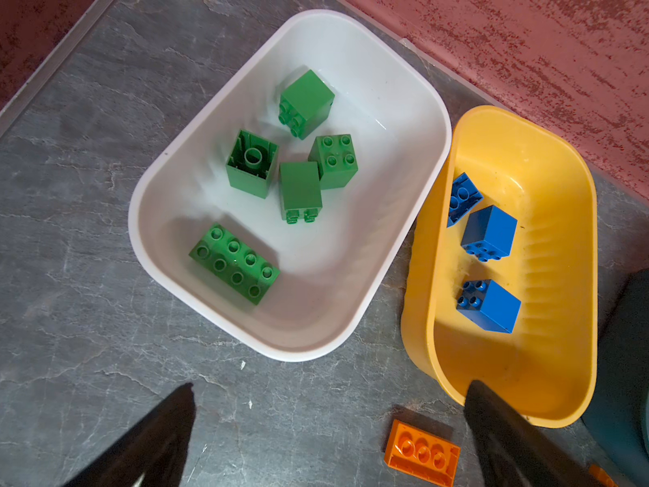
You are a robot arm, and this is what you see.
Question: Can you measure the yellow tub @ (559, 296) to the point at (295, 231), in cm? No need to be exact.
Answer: 26 cm

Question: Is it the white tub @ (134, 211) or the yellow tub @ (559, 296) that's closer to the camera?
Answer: the white tub

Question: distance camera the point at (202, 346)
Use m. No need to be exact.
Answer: 0.22 m

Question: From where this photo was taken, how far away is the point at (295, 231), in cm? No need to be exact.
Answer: 25 cm

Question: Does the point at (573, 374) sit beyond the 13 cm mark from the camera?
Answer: yes

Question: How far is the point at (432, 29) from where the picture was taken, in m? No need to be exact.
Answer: 0.33 m

